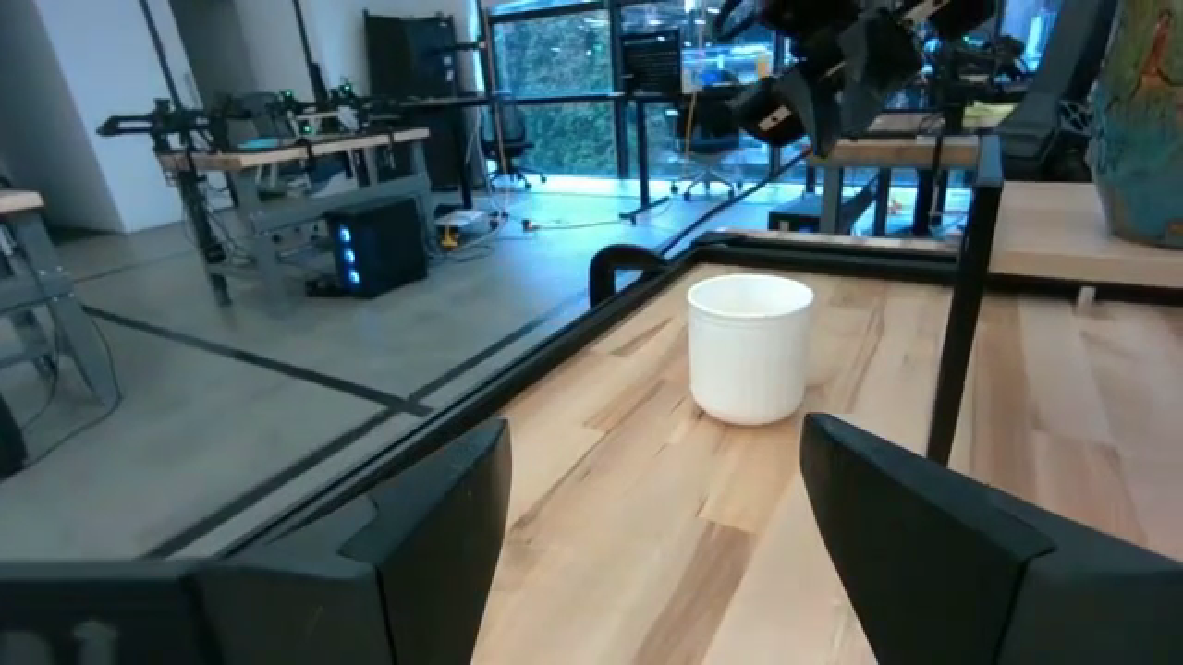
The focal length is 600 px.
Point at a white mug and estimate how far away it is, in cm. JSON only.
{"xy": [751, 348], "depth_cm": 39.8}
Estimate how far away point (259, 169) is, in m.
3.071
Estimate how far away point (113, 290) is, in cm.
372.4
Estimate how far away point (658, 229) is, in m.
4.119
